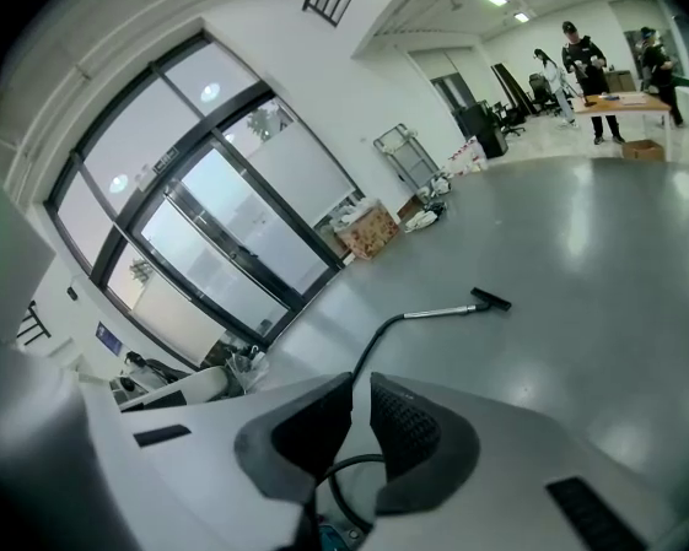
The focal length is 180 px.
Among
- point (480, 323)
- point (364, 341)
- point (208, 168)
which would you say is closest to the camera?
point (480, 323)

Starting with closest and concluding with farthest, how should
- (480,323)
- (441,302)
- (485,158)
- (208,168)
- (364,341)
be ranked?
(480,323) < (441,302) < (364,341) < (208,168) < (485,158)

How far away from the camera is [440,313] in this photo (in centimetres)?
98.8

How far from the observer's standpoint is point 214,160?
1.84 meters

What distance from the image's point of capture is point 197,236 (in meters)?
1.91

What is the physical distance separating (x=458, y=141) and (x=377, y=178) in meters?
1.98

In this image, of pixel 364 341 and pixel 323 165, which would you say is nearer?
pixel 364 341

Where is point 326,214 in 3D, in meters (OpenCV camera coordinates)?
(-0.250, -0.809, 2.410)

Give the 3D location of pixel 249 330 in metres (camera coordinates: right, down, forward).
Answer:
(-1.226, 0.694, 2.234)

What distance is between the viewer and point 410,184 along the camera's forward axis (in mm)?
2356

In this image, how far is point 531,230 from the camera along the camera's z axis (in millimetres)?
889

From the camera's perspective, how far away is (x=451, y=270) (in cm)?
119.0

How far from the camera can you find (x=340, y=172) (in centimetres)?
238.0

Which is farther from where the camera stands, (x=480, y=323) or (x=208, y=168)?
(x=208, y=168)

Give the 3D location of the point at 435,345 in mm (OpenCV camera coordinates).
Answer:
(477, 371, 872)

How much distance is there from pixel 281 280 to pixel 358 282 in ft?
3.25

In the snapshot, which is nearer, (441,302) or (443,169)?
(441,302)

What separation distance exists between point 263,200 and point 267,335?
168.5cm

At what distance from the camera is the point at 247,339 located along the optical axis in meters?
2.17

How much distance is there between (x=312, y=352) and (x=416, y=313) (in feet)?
3.25

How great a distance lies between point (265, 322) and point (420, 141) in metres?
3.42

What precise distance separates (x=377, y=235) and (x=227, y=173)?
6.388 ft

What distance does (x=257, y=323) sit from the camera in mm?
2270
